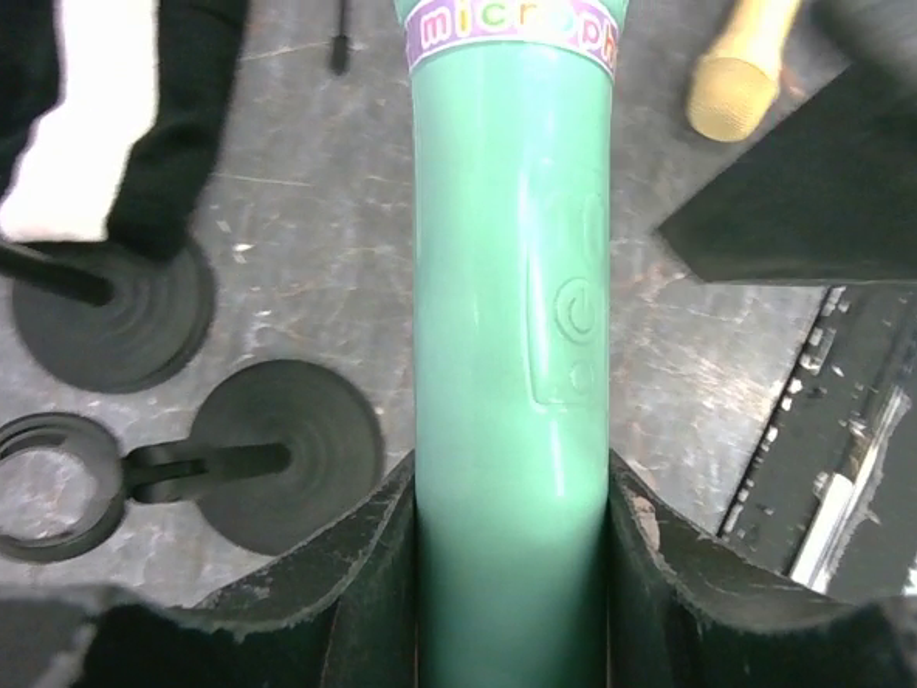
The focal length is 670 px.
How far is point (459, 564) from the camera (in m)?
0.103
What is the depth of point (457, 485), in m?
0.103
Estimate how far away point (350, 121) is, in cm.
40.9
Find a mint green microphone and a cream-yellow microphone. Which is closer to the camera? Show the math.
Mint green microphone: at (513, 61), depth ≈ 10.0 cm
Cream-yellow microphone: at (736, 70), depth ≈ 37.6 cm
Compare the depths: 10.0 < 37.6
Closer: mint green microphone
